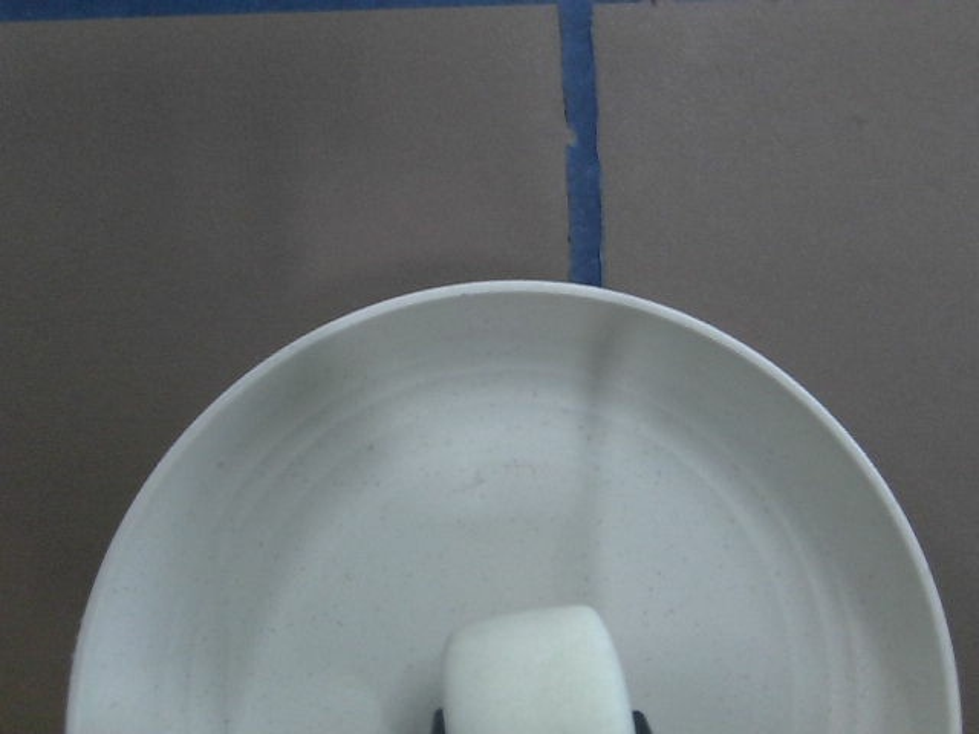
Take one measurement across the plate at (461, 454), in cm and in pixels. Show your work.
Actual span: about 17.6 cm
Edge pixels: (130, 507), (898, 507)
Span in pixels = 898 - 130 = 768 px
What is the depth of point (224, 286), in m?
0.196
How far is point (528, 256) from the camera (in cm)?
19.8
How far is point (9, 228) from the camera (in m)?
0.197
